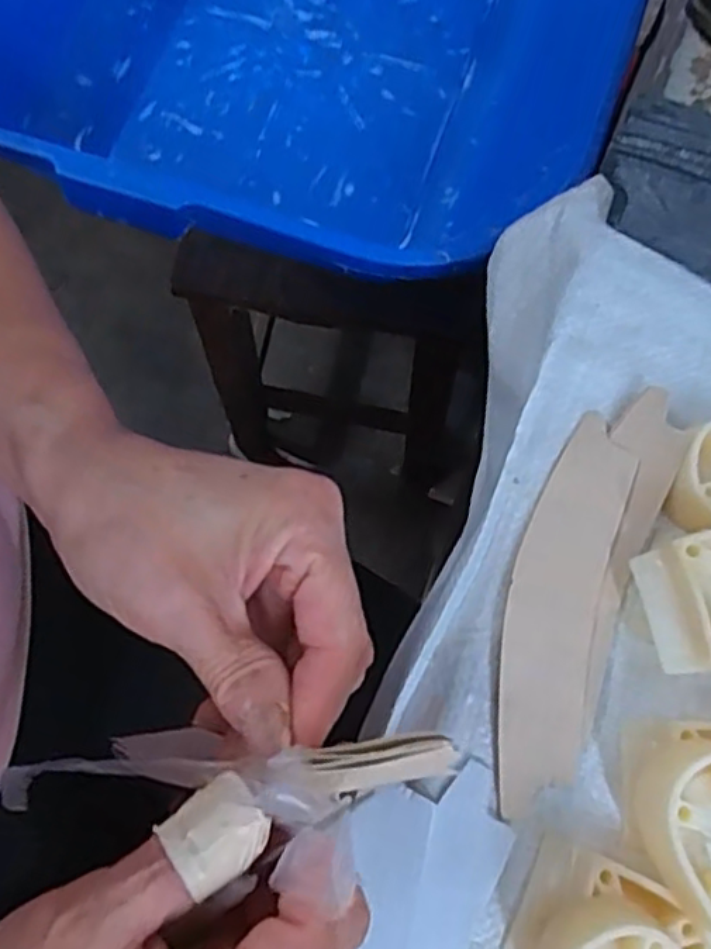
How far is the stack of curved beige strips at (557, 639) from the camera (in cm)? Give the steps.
Edges: (594, 414), (513, 818)
Real size ≈ 15.9 cm
Size in the image = √((594 − 513)² + (818 − 414)²) = 412 px
Focal length ≈ 800 px
Depth = focal length × real size ÷ size in the image = 800 × 15.9 ÷ 412 = 30.9 cm
